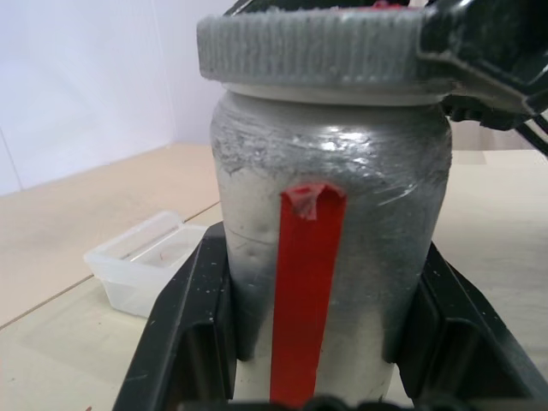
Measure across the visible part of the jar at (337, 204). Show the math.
Real size ≈ 4.0 cm
Opposite edges: (223, 216), (443, 193)
Size in the image = √((443 - 223)² + (216 - 193)²) = 221 px
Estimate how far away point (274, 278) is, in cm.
6.0
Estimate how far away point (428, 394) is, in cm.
6.5
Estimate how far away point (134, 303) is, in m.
0.24
